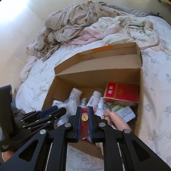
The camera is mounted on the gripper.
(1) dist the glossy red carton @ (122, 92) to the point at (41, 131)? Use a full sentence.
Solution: Measured point to point, the glossy red carton @ (122, 92) and the point at (41, 131) are 18.5cm apart.
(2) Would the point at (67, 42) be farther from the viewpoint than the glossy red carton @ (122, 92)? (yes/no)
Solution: yes
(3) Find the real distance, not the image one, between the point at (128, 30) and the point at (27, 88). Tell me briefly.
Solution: Straight-line distance, the point at (128, 30) to the point at (27, 88): 111.2cm.
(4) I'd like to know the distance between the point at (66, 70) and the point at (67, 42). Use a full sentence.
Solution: The straight-line distance between the point at (66, 70) and the point at (67, 42) is 52.5cm.
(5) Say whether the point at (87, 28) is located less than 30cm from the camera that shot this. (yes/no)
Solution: no
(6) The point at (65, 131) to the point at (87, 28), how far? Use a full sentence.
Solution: In the real scene, the point at (65, 131) and the point at (87, 28) are separated by 58.4cm, point to point.
